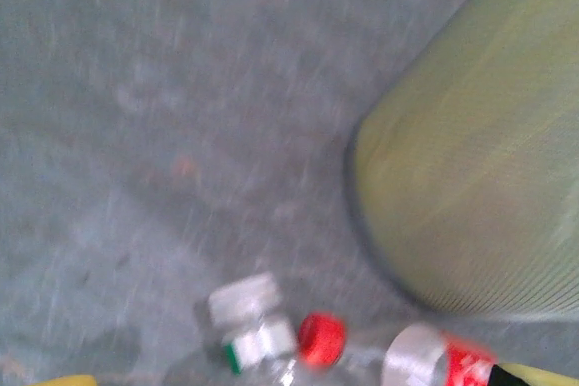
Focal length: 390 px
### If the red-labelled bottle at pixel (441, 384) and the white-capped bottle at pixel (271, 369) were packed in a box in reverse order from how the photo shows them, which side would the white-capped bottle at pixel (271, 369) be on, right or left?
right

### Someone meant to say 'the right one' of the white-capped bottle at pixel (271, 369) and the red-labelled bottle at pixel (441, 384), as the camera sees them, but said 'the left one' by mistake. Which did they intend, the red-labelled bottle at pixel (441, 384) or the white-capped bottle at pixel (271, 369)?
the red-labelled bottle

